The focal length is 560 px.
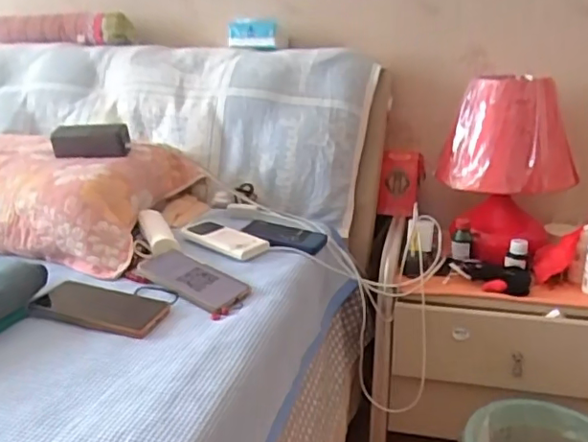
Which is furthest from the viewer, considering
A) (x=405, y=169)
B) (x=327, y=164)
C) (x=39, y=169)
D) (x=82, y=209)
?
(x=405, y=169)

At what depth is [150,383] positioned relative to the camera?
0.597 meters

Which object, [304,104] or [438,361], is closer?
[438,361]

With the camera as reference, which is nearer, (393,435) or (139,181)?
(139,181)

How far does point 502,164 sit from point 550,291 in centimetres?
24.2

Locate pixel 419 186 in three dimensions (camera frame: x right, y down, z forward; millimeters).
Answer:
(303, -83, 1340)

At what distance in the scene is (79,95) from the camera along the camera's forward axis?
1275mm

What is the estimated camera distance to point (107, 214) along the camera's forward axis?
2.931 ft

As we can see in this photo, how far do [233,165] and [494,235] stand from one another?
1.806ft

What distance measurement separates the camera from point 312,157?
110.3cm

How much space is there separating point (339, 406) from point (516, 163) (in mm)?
538

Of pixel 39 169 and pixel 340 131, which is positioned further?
pixel 340 131

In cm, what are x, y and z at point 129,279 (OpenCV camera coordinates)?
(-24.0, 8.6, 82.4)

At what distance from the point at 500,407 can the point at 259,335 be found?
1.632 feet

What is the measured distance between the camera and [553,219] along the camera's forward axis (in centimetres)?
119.6

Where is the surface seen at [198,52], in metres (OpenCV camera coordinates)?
(-0.209, -0.370, 1.243)

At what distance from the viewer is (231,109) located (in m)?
1.158

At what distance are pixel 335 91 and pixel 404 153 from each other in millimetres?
281

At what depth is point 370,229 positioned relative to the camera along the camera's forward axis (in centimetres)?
123.4

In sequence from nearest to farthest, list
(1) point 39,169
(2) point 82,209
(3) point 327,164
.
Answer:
(2) point 82,209, (1) point 39,169, (3) point 327,164

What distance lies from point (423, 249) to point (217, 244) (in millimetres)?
419

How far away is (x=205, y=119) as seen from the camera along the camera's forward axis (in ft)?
3.811

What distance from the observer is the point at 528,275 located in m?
1.008
